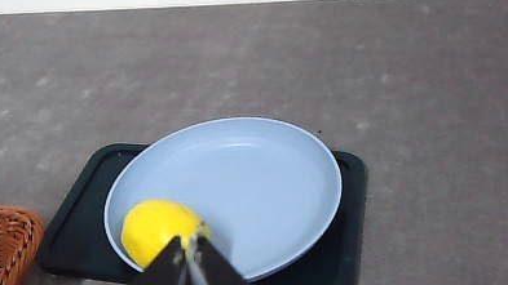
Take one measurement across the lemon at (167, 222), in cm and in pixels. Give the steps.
Physical size ≈ 5.8 cm
Edges: (122, 244), (192, 211)
Size in pixels = √((192 - 122)² + (244 - 211)²) = 77 px
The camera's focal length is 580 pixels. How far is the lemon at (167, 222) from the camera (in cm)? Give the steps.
Distance = focal length × physical size / size in pixels = 580 × 5.8 / 77 = 43.7 cm
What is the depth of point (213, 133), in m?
0.55
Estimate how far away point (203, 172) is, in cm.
53.1
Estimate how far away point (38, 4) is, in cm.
91.7
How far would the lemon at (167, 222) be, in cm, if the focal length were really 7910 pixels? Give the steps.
Distance = focal length × physical size / size in pixels = 7910 × 5.8 / 77 = 595.8 cm
